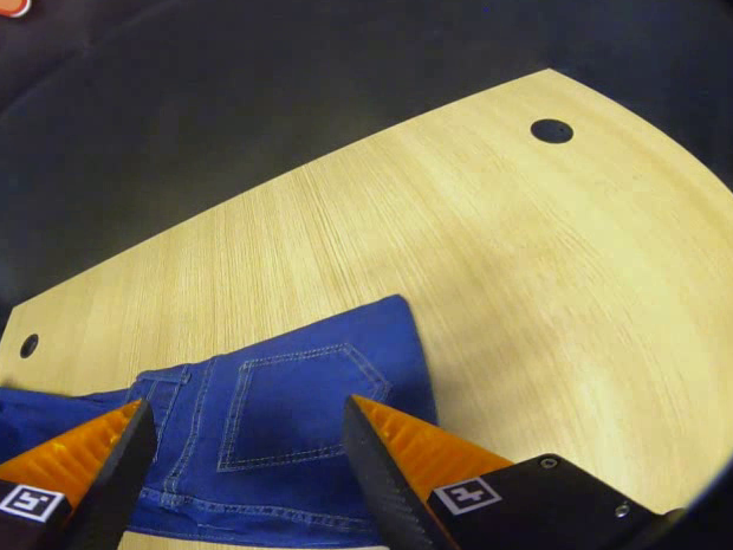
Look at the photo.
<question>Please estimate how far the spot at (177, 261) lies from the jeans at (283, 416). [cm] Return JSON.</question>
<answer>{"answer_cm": 32.6}</answer>
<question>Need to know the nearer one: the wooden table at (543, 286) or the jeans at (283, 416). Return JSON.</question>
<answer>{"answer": "jeans"}</answer>
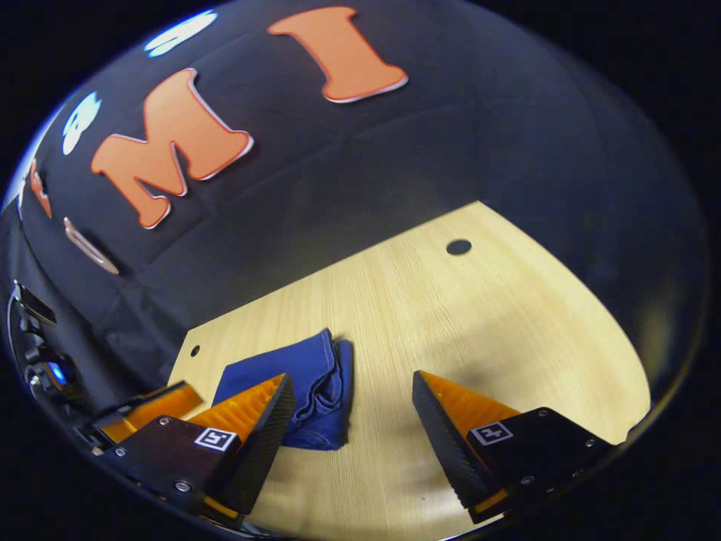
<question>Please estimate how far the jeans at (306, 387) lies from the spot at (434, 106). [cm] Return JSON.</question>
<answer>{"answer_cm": 63.4}</answer>
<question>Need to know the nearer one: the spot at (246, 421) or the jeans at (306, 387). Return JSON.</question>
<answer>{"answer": "spot at (246, 421)"}</answer>
